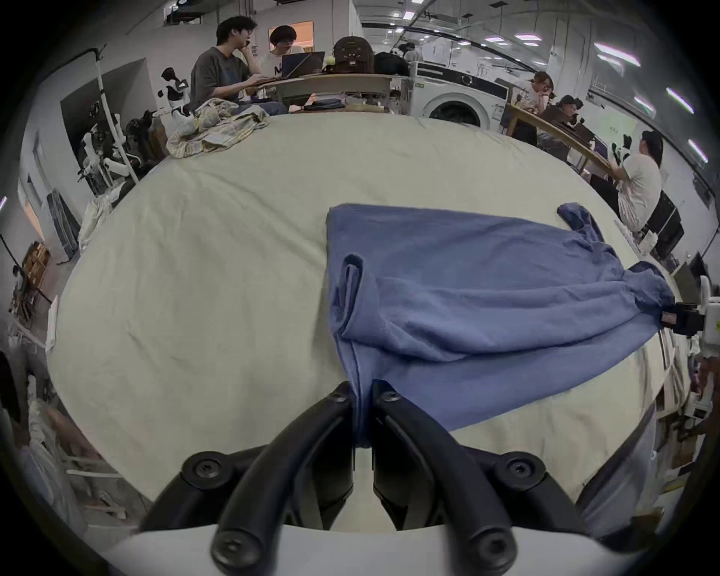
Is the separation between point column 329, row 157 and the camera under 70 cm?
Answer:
yes
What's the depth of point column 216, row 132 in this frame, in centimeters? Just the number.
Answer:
42.9
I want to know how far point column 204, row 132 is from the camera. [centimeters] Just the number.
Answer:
46.1
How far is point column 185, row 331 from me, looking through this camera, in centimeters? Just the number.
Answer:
16.5
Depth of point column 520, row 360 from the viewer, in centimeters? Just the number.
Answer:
14.6
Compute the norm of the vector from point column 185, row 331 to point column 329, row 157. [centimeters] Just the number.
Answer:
36.8
